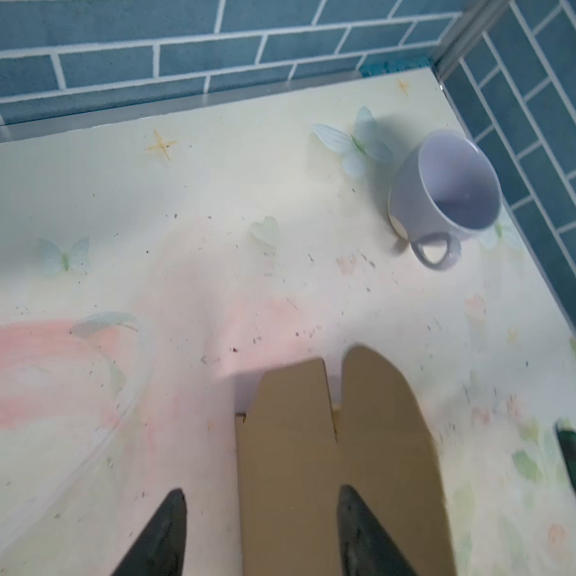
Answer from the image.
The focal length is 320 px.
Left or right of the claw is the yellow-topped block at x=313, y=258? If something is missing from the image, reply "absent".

absent

